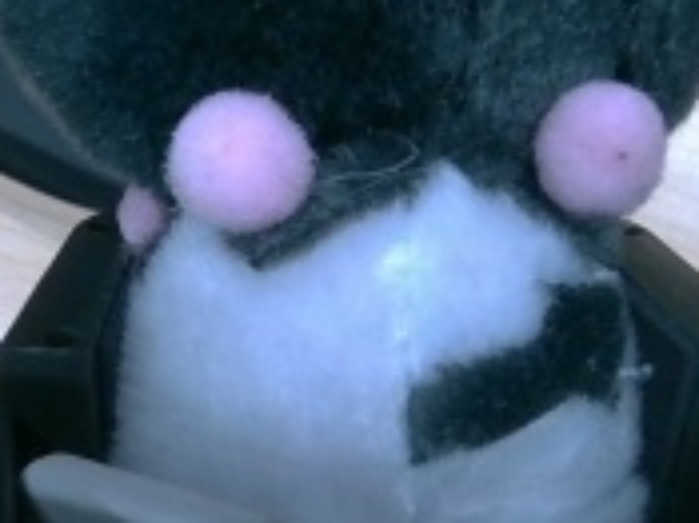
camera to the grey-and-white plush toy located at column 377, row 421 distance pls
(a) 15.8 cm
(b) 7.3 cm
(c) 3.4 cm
(b)
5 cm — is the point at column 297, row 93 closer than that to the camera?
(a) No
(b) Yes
(a)
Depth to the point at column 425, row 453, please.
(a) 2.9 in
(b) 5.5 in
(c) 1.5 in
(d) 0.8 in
(a)
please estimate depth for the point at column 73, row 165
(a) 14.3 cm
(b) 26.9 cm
(b)
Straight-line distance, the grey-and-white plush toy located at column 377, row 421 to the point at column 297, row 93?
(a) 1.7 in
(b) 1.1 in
(b)
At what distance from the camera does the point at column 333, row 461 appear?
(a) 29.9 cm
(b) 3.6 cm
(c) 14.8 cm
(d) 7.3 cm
(d)
